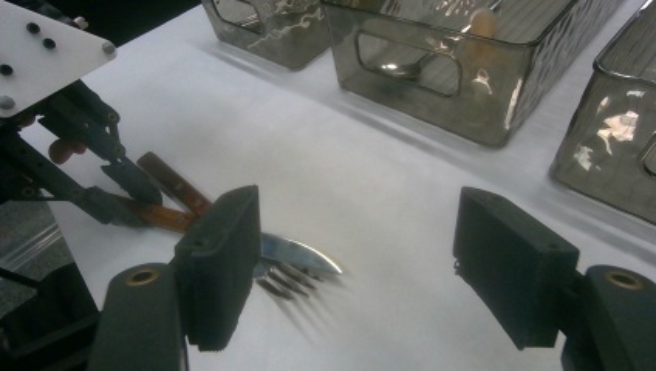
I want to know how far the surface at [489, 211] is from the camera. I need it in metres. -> The surface at [489, 211] sits about 0.083 metres away.
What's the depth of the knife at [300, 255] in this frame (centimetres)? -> The knife at [300, 255] sits about 20.1 centimetres away.
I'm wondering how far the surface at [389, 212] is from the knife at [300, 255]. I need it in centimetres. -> The distance is about 6.1 centimetres.
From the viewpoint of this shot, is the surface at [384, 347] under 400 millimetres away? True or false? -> True.
